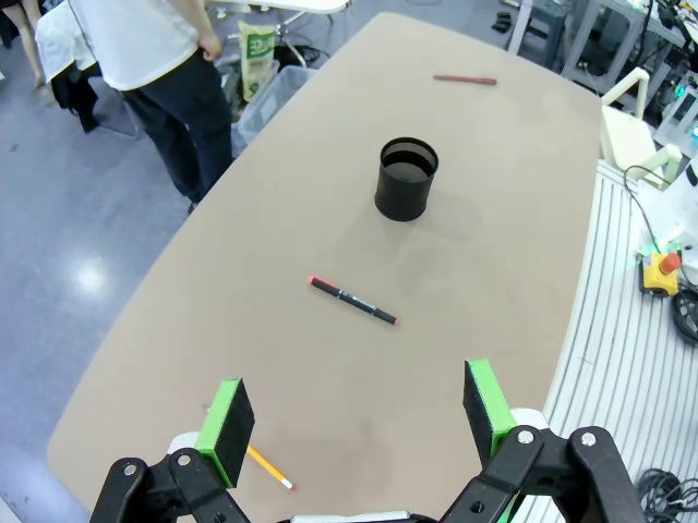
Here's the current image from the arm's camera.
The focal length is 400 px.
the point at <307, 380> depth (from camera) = 49.7 centimetres
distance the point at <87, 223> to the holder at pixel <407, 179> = 180.5 centimetres
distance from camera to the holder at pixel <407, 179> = 57.3 centimetres
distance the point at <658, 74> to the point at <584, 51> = 53.3 centimetres
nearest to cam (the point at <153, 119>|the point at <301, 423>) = the point at <301, 423>
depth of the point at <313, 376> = 49.9 centimetres
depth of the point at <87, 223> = 167.8 centimetres
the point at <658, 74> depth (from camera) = 167.2 centimetres
